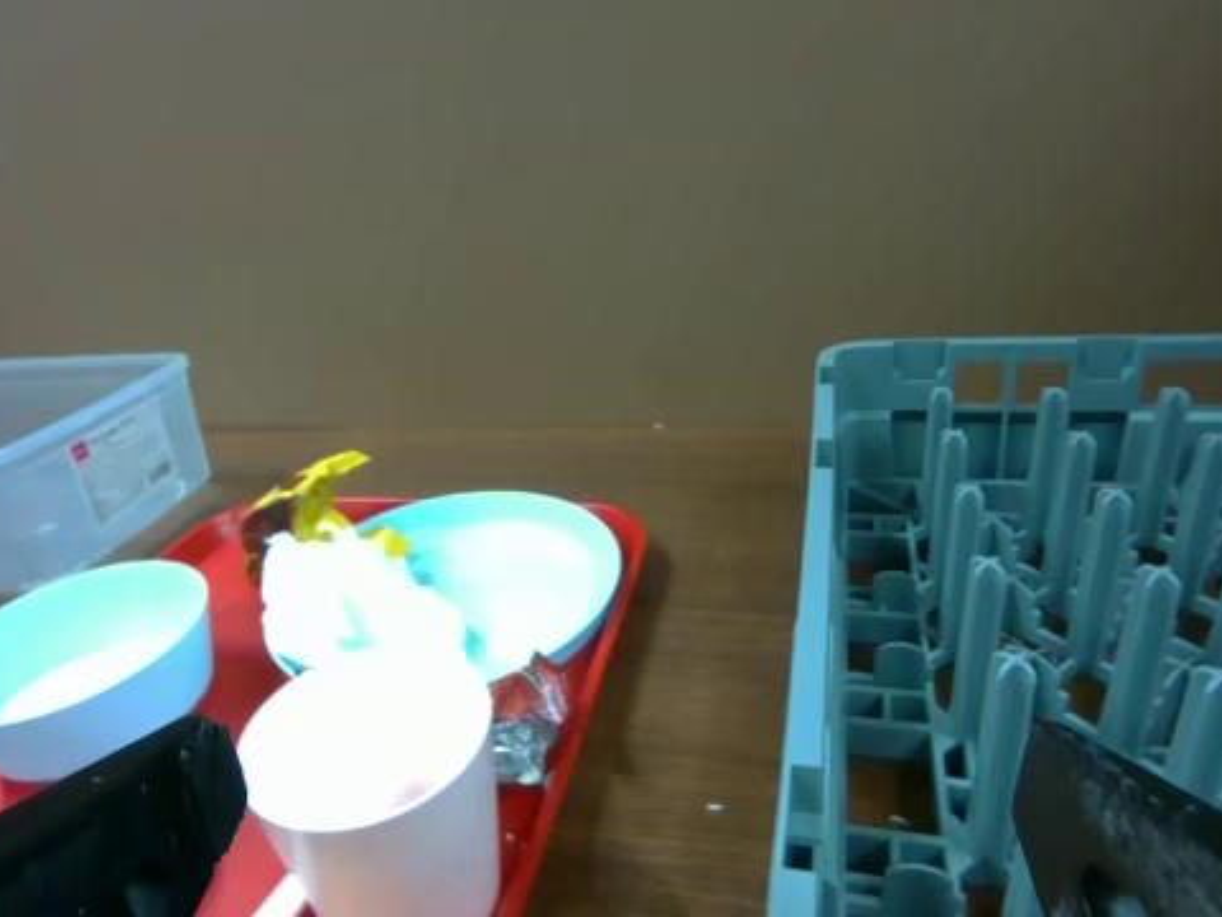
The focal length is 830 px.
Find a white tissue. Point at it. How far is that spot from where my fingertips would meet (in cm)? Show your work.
Where the fingertips would meet: pixel (618, 760), depth ≈ 9.5 cm
White tissue: pixel (350, 602), depth ≈ 39.3 cm
Ahead = object depth - fingertip depth = 39.3 - 9.5 = 29.8 cm
Right of the fingertips ≈ -12.9 cm
Down from the fingertips ≈ 3.4 cm
Distance = √(ahead² + right² + down²) = √(29.8² + (-12.9)² + 3.4²) = 32.6 cm
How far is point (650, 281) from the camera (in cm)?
59.3
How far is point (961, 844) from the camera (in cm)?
26.7
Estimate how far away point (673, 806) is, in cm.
31.7
